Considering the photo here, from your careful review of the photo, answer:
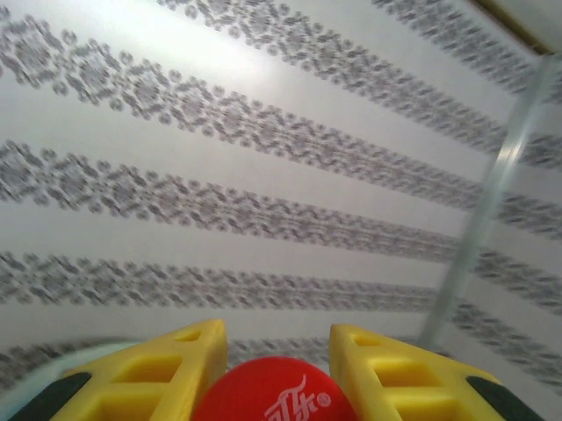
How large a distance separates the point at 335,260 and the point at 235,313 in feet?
0.70

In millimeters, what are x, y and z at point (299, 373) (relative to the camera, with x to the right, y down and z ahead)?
(5, 31, 66)

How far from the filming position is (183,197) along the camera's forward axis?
49.4cm

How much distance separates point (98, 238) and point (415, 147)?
22.62 inches

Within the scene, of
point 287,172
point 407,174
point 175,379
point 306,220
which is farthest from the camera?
point 407,174

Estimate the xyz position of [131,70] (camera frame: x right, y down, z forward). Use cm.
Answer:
(-17.5, -17.3, 41.6)

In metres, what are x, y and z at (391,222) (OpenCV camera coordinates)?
(0.237, 0.018, 0.704)

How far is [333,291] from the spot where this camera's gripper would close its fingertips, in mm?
622

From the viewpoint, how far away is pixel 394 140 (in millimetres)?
640

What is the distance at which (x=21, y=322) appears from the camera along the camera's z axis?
0.45 meters

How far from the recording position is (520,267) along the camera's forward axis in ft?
2.37

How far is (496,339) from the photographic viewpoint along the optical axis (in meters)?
0.74

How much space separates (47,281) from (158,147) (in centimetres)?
22.7

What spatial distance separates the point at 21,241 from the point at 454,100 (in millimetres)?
758

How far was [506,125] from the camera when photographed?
0.77m

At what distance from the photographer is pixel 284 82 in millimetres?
510

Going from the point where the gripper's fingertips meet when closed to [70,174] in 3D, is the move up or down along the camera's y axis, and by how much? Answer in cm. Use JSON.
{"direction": "up", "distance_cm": 8.2}

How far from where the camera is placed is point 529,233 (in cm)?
71.8

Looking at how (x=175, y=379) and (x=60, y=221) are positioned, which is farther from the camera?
(x=60, y=221)

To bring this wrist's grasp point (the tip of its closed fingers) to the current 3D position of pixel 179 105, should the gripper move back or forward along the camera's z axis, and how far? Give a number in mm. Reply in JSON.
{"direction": "forward", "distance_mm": 360}

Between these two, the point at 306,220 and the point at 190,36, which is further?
the point at 306,220

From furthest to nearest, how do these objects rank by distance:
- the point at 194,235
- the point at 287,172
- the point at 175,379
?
the point at 287,172 → the point at 194,235 → the point at 175,379

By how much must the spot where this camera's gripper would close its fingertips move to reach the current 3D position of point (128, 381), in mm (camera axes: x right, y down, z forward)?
(-30, 0, -25)

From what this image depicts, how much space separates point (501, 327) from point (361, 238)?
0.38 meters

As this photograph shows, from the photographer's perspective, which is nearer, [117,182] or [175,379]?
[175,379]

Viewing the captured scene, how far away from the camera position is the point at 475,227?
0.81 m

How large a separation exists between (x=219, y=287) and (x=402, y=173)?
411 mm
